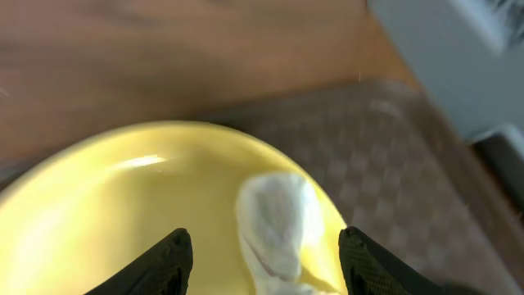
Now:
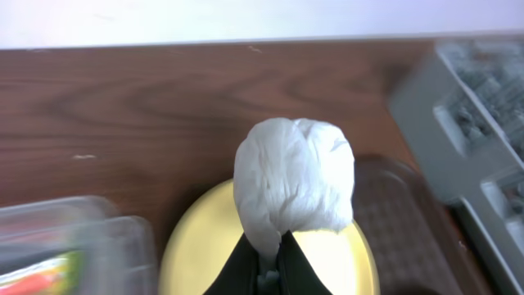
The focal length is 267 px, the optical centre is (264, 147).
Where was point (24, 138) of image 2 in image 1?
out of view
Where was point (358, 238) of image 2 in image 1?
[333, 218]
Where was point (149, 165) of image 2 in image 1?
out of view
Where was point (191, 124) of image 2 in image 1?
[36, 57]
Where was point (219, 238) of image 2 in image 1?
[71, 253]
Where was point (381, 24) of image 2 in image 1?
out of view
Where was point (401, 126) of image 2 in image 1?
[393, 33]
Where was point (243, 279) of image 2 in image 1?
on the gripper
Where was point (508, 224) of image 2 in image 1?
out of view
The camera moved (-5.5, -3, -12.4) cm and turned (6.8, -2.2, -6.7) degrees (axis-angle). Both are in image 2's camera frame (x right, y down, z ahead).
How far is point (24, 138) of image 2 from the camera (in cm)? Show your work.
Same point in image 1: out of view, so can't triangulate
Depth ≈ 27.6 cm
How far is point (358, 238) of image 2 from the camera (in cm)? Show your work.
Same point in image 1: (333, 218)
Lens distortion: small
Without the rotation = (333, 218) rotated by (-6.8, 2.2, 6.7) degrees = (336, 263)
Shift in y = 263 − 238 = 25 px
Pixels from centre = 263 − 147 = 116 px
Depth = (focal length × move down − pixels from centre × move ahead) / shift = (267 × (-3) − 116 × (-12.4)) / 25 = (-801 − (-1438.4)) / 25 = 637.4 / 25 = 25.5 cm
